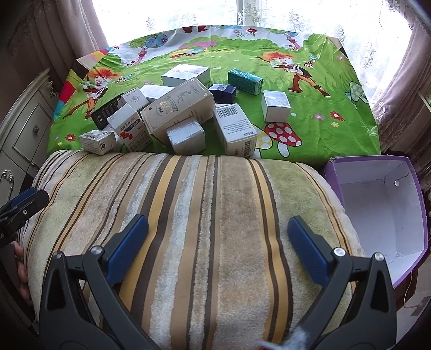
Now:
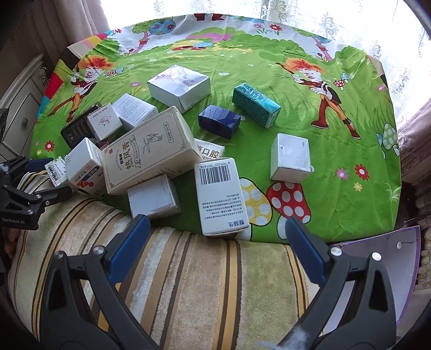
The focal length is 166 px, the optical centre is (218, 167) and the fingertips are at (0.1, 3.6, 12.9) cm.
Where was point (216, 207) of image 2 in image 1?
[232, 127]
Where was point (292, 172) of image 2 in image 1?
[278, 111]
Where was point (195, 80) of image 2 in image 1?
[199, 70]
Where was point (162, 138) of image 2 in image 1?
[190, 92]
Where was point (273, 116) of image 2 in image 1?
[258, 85]
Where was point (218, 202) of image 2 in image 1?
[233, 124]
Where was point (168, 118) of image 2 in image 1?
[193, 82]
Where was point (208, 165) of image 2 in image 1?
[222, 108]
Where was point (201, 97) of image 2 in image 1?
[205, 82]
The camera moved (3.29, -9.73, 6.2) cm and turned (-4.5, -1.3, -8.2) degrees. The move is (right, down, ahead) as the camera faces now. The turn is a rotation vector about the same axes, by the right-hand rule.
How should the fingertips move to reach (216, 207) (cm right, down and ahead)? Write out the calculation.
Same point in image 1: (232, 127)
Lens distortion: small
With the camera's turn undone = (232, 127) rotated by (4.5, 1.3, 8.2) degrees = (243, 116)
Disparity in y = 116 - 207 = -91 px
Pixels from centre = 116 - 167 = -51 px
Depth = (focal length * move down - pixels from centre * move ahead) / disparity = (166 * (-9.73) - (-51) * 6.2) / (-91) = (-1615.18 - (-316.2)) / (-91) = -1298.98 / (-91) = 14.3 cm
Right of the camera ≈ -0.2 cm
Down from the camera ≈ 3.6 cm
From the fingertips = (right, down, depth) - fingertips = (-0.2, 3.6, 14.3) - (0.1, 3.6, 12.9) = (-0.3, 0.0, 1.4) cm
Between the fingers? maybe
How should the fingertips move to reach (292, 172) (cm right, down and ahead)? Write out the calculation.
Same point in image 1: (278, 111)
Lens distortion: too large to triangulate
Depth ≈ 16.5 cm
Right of the camera ≈ 8.0 cm
Down from the camera ≈ 0.6 cm
From the fingertips = (right, down, depth) - fingertips = (8.0, 0.6, 16.5) - (0.1, 3.6, 12.9) = (7.9, -3.0, 3.6) cm
Between the fingers? no
